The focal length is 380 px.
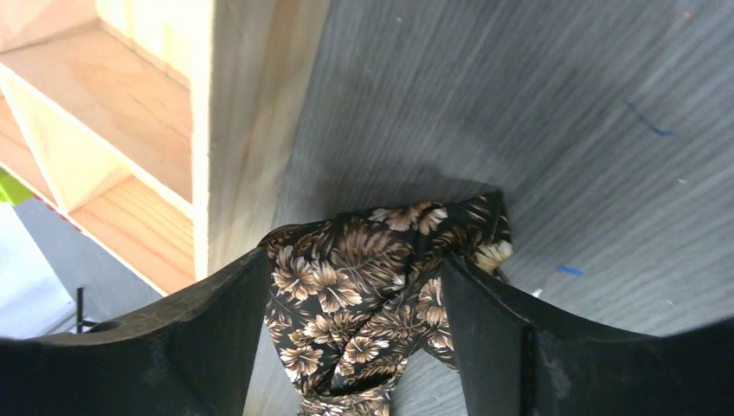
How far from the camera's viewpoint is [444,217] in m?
0.13

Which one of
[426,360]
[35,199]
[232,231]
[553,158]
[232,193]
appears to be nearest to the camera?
[553,158]

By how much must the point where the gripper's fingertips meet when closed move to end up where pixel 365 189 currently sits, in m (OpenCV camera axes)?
(0.004, -0.028, 0.006)

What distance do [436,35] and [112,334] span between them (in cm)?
10.5

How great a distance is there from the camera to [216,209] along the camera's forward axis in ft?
0.45

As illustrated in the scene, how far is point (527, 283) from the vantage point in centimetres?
14.1

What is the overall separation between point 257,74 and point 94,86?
0.09 metres

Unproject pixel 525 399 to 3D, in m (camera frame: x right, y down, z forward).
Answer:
(0.033, 0.038, 0.075)

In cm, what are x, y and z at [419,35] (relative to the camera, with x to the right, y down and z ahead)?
(1.7, -5.2, 10.8)

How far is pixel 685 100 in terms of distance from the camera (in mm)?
86

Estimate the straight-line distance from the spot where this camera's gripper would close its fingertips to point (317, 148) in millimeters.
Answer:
48

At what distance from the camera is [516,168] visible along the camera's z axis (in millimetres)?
117

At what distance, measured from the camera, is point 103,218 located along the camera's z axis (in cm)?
23.2

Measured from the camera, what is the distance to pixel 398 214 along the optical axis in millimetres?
139

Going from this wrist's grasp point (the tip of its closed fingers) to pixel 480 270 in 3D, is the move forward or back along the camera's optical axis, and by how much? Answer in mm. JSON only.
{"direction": "back", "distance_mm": 31}

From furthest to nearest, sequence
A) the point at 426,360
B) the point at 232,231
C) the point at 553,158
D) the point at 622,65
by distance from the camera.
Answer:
1. the point at 426,360
2. the point at 232,231
3. the point at 553,158
4. the point at 622,65

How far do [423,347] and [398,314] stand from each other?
37 millimetres

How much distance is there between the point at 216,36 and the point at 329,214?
0.10 metres

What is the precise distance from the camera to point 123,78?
0.526ft

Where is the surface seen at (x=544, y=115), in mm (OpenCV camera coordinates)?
(51, -27, 104)

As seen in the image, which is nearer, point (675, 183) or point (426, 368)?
point (675, 183)

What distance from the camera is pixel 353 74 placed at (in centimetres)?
12.7

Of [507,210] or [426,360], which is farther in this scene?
[426,360]

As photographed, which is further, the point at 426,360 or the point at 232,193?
the point at 426,360

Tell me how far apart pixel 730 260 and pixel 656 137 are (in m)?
0.04

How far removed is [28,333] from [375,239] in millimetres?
991

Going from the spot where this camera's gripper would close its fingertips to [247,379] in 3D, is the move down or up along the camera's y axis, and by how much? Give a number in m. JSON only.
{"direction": "down", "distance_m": 0.037}
